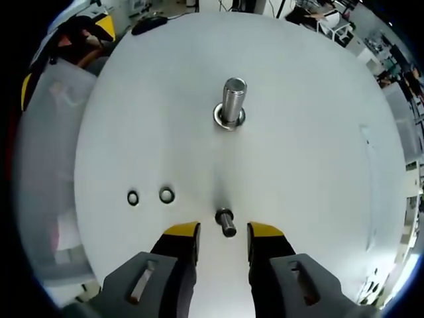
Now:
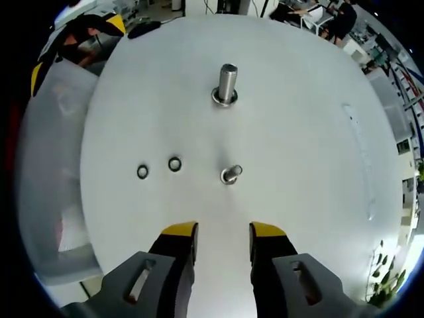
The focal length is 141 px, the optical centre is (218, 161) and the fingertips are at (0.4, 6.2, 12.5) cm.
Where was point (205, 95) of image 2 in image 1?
[206, 112]
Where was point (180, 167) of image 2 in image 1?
[172, 199]
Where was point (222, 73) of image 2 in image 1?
[227, 91]
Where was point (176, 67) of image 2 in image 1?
[178, 74]
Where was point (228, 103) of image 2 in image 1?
[233, 126]
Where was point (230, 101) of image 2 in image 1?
[236, 124]
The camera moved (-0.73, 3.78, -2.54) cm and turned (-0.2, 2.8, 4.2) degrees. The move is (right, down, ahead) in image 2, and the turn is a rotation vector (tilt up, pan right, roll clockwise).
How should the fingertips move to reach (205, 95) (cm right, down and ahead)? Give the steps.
In image 1: (206, 112)
Lens distortion: too large to triangulate
Depth by eye ≈ 19.2 cm
Right of the camera ≈ -1.9 cm
Down from the camera ≈ -9.9 cm
From the fingertips = (right, down, depth) − fingertips = (-1.9, -9.9, 19.2) − (0.4, 6.2, 12.5) = (-2.3, -16.1, 6.7) cm
Would closing now pinch that exact spot? no
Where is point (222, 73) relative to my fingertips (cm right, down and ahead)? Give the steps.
In image 1: (227, 91)
Lens distortion: too large to triangulate
Depth by eye ≈ 13.2 cm
Right of the camera ≈ 0.5 cm
Down from the camera ≈ -9.7 cm
From the fingertips = (right, down, depth) − fingertips = (0.5, -9.7, 13.2) − (0.4, 6.2, 12.5) = (0.1, -15.9, 0.7) cm
Would closing now pinch that exact spot? no
